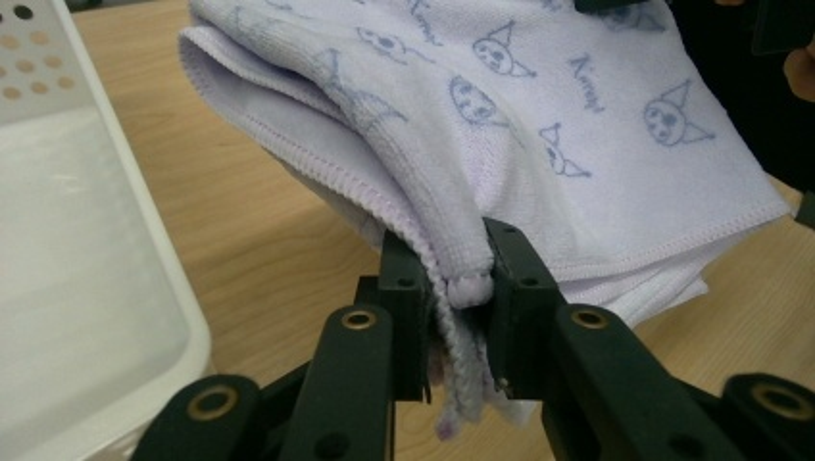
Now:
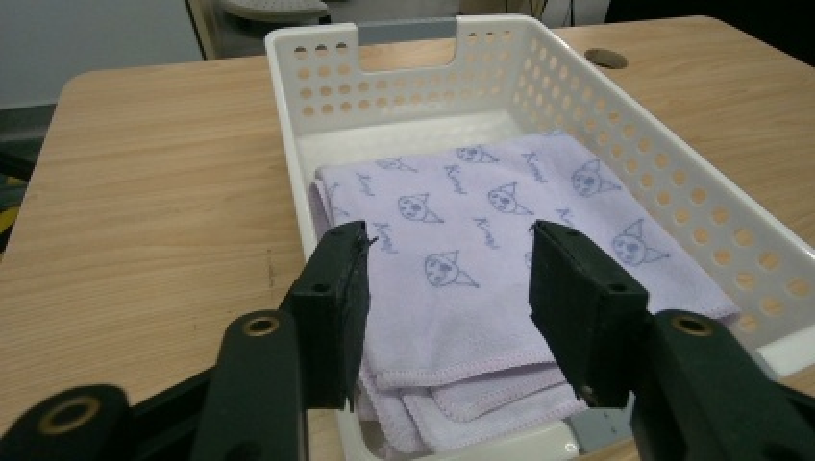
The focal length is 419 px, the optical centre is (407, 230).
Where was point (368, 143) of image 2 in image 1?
out of view
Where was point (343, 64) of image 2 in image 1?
out of view
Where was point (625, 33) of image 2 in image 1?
out of view
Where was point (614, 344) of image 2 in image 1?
on the gripper
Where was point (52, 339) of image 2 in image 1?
out of view
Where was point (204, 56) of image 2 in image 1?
out of view
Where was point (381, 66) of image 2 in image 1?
out of view
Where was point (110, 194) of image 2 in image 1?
out of view
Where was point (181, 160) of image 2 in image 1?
out of view
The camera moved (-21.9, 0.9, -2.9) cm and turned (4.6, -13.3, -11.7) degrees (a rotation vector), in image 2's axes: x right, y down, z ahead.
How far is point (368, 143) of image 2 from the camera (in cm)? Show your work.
Match in image 1: out of view, so can't triangulate
Estimated depth ≈ 34.1 cm
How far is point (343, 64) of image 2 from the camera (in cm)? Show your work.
Match in image 1: out of view, so can't triangulate
Estimated depth ≈ 31.3 cm
